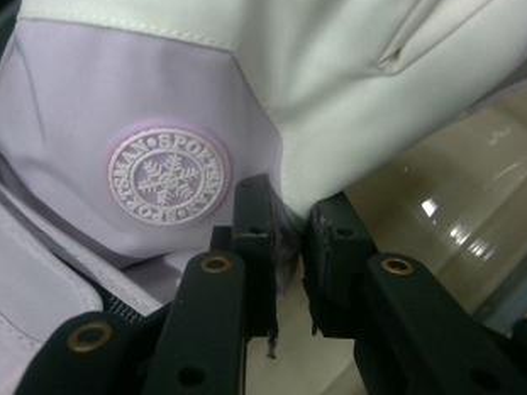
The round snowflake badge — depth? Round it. 9 centimetres
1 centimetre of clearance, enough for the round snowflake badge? No
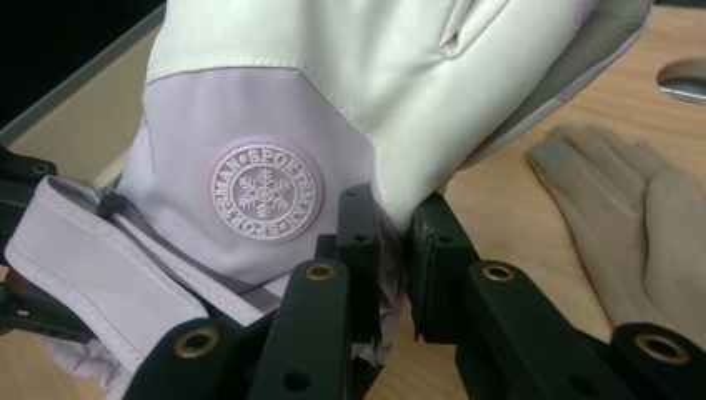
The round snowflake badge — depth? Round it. 9 centimetres
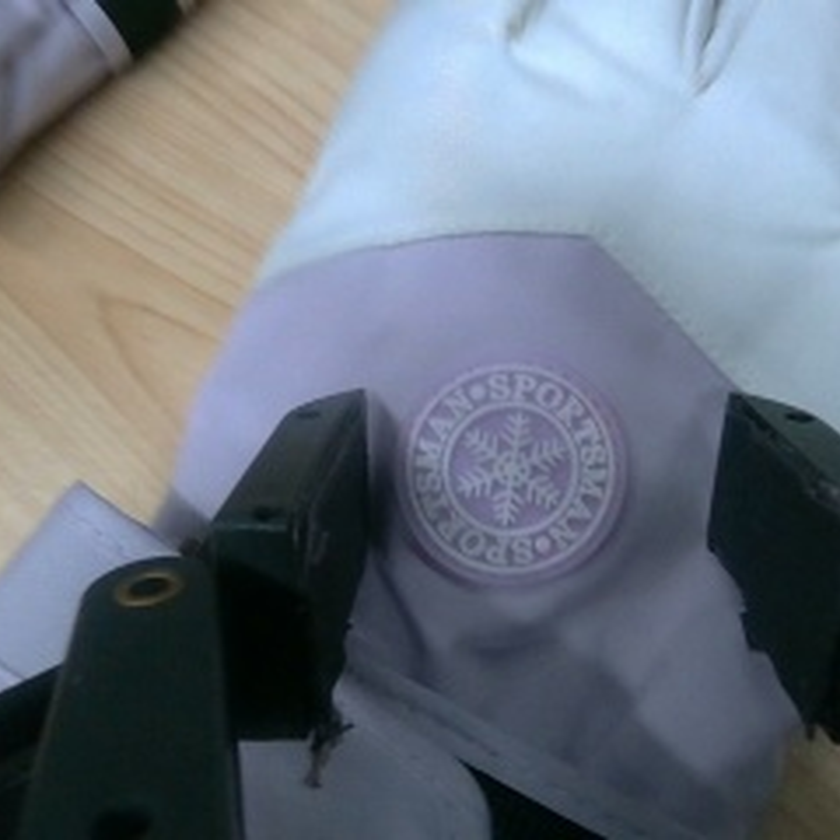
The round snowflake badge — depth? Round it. 10 centimetres
